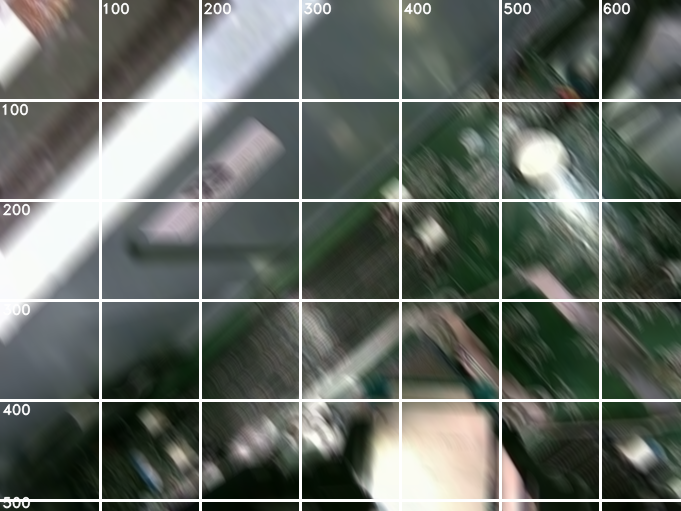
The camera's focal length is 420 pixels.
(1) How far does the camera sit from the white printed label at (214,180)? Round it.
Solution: roughly 8 centimetres
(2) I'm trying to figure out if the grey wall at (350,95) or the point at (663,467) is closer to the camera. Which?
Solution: the grey wall at (350,95)
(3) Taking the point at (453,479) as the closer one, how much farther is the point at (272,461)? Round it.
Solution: roughly 5 centimetres
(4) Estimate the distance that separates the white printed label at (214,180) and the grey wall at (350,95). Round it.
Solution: roughly 4 centimetres
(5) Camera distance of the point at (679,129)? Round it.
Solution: roughly 18 centimetres
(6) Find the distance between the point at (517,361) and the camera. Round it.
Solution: roughly 18 centimetres
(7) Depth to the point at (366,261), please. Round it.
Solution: roughly 19 centimetres
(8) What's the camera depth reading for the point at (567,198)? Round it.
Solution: roughly 17 centimetres
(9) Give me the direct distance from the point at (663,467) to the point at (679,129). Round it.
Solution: roughly 14 centimetres
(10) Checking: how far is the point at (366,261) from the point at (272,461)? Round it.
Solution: roughly 10 centimetres
